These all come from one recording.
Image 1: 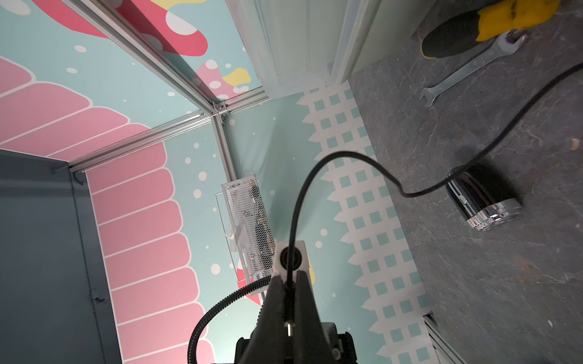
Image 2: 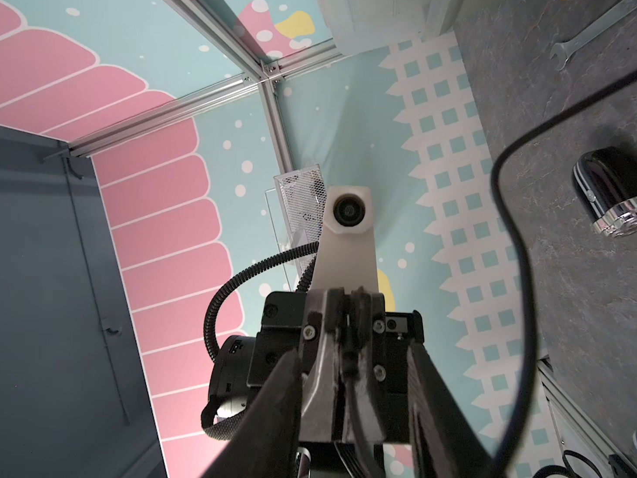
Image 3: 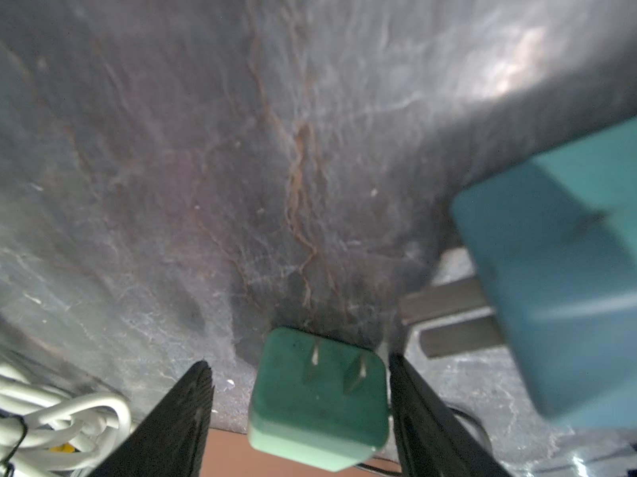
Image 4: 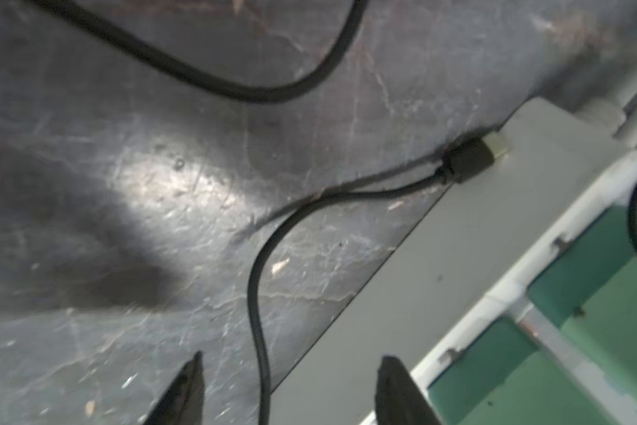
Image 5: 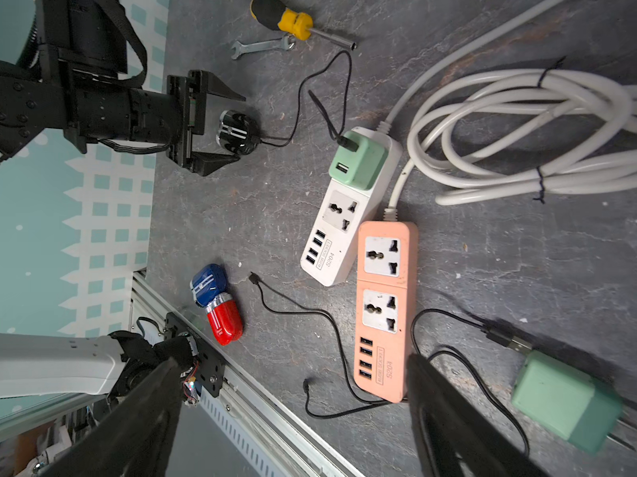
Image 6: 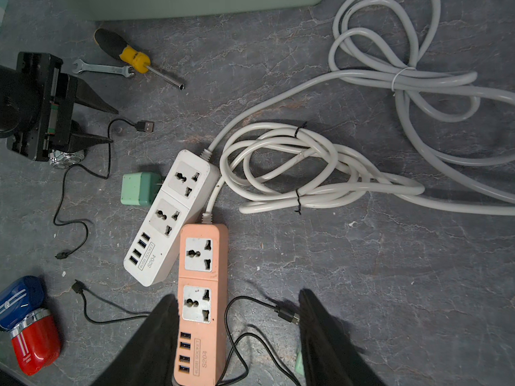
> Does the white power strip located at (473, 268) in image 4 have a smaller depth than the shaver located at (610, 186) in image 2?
yep
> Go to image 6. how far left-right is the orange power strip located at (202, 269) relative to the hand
3.9 cm left
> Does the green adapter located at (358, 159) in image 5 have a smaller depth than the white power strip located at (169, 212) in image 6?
yep
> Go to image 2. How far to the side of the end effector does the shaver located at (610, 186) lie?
21.4 cm right
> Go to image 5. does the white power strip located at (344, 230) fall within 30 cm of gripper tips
yep
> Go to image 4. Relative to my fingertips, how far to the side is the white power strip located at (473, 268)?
5.9 cm right
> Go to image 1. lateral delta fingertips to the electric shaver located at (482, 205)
20.9 cm right
